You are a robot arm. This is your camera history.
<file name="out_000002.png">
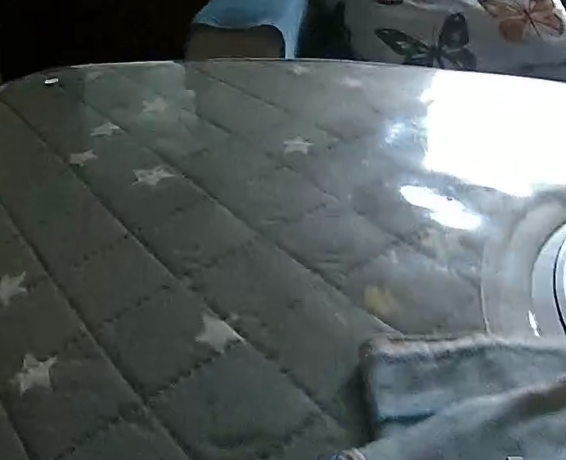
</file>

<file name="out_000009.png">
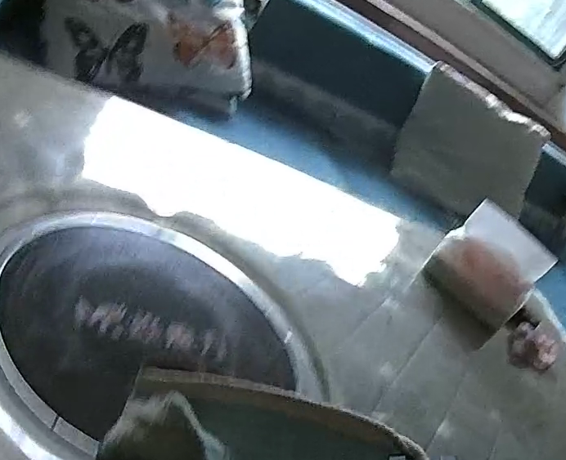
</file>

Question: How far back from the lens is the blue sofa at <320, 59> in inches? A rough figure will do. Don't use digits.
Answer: seventy-nine inches

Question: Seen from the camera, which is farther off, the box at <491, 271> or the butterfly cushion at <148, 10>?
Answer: the butterfly cushion

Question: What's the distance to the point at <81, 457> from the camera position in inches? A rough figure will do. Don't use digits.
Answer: twelve inches

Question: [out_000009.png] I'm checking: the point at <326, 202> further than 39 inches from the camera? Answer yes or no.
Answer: no

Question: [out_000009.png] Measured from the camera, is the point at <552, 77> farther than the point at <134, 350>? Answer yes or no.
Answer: yes

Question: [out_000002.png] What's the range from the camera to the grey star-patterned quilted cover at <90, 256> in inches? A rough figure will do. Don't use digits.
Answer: thirteen inches

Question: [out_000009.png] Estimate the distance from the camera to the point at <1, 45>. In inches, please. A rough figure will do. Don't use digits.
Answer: fifty-three inches

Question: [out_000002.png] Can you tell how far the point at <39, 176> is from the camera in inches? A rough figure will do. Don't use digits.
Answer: sixteen inches

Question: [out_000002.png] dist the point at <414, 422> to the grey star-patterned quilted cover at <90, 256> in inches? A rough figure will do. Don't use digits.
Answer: eight inches

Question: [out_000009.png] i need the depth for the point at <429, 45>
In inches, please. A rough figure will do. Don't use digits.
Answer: ninety-eight inches

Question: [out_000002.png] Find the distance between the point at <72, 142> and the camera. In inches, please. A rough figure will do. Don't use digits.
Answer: eighteen inches

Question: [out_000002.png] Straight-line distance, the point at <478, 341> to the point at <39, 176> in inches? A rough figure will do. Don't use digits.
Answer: thirteen inches

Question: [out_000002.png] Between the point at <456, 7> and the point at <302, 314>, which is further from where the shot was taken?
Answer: the point at <456, 7>

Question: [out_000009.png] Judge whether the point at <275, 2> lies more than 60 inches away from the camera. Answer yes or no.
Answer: yes

